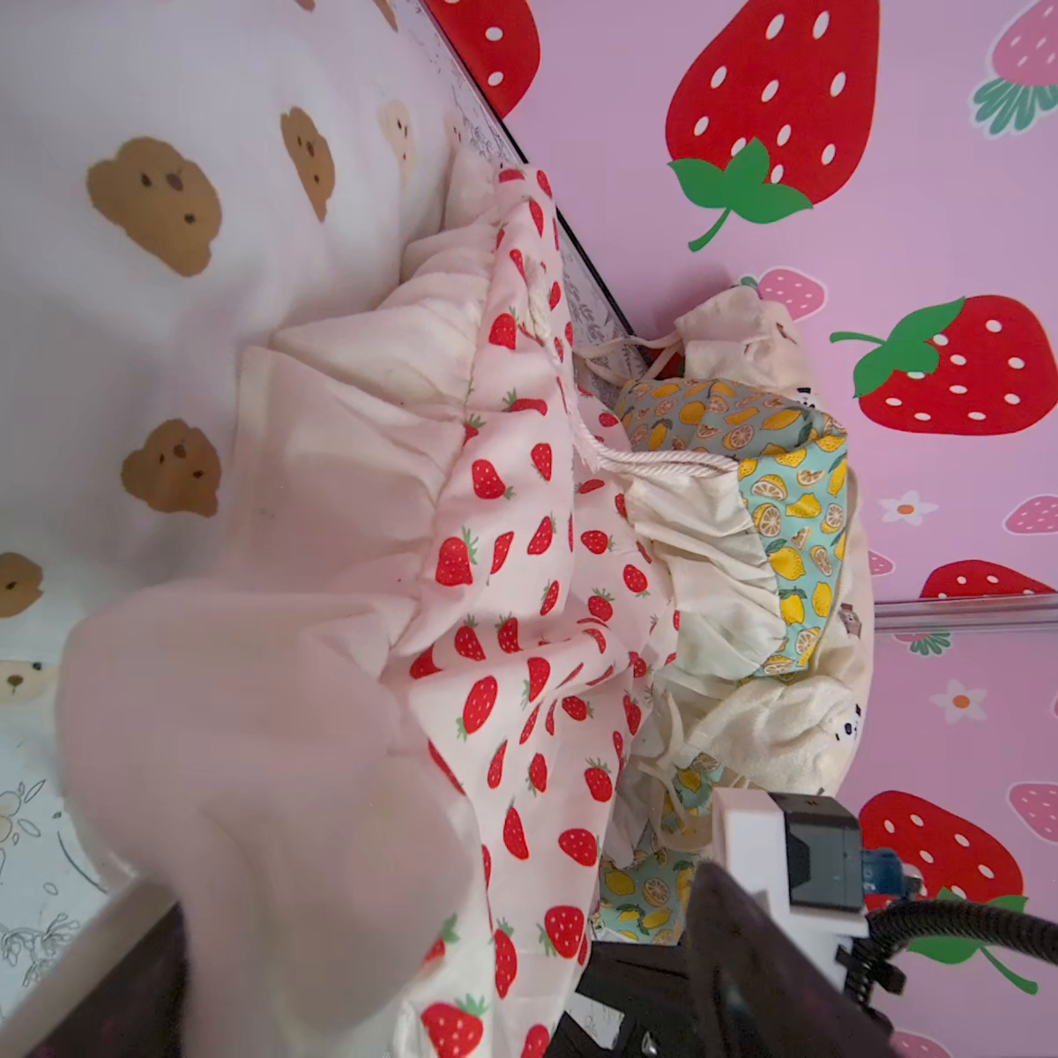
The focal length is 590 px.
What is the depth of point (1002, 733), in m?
0.737
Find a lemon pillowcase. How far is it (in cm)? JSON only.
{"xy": [719, 416], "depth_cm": 40.2}
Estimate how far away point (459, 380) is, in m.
0.255
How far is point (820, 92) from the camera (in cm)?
48.2
